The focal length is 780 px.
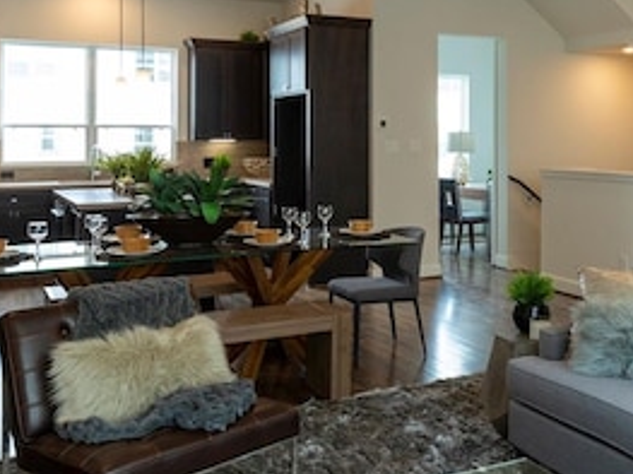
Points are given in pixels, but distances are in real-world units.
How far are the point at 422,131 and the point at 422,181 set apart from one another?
1.61ft

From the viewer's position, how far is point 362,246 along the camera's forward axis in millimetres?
4463

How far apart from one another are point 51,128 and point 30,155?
355 mm

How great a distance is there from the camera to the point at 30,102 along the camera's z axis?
28.8ft

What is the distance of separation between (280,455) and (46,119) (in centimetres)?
637

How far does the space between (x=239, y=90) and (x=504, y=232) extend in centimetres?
330

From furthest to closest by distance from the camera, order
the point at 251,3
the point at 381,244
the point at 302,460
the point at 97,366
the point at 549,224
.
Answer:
the point at 251,3
the point at 549,224
the point at 381,244
the point at 302,460
the point at 97,366

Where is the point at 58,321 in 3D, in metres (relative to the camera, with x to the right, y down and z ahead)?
(-0.87, 0.27, 2.92)

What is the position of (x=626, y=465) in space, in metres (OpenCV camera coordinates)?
(1.08, 0.78, 2.67)

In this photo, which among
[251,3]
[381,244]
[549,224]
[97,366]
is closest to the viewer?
[97,366]

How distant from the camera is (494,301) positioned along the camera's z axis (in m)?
6.46

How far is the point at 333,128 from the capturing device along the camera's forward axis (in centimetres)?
718

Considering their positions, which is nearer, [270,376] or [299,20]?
[270,376]

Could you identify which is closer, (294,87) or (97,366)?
(97,366)

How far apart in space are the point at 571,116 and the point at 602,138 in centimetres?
53

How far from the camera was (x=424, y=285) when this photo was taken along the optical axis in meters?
7.27

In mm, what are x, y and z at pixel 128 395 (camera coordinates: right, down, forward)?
(-600, 509, 2777)

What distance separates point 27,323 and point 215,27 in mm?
6844

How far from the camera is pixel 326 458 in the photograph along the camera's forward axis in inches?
135

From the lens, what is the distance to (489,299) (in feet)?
21.5

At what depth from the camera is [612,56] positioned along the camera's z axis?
322 inches

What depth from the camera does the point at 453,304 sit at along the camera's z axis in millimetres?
6408

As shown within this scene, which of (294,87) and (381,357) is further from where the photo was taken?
(294,87)
